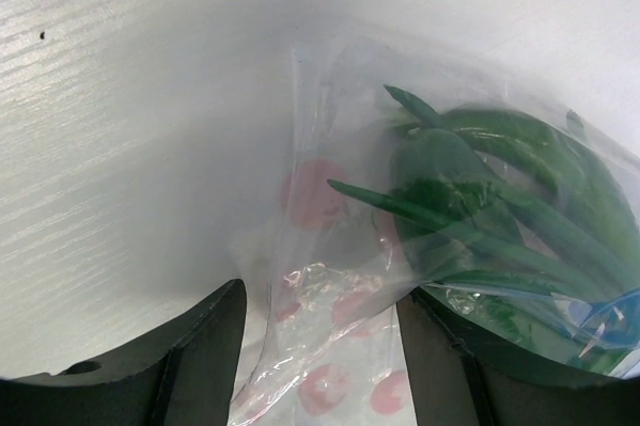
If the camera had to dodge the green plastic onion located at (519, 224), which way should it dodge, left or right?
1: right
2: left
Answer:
2
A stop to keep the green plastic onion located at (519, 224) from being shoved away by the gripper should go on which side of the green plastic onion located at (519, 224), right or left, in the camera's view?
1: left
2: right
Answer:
2
